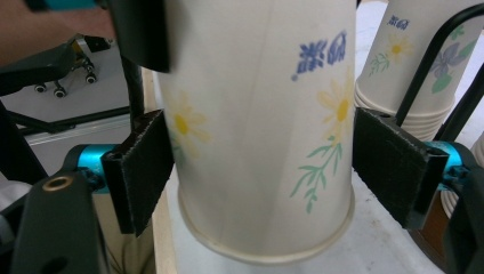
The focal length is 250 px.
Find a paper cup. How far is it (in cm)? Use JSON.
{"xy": [257, 87], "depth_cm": 6.6}
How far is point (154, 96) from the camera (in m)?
0.345
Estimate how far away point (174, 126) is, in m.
0.085
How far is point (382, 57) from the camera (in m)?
0.177
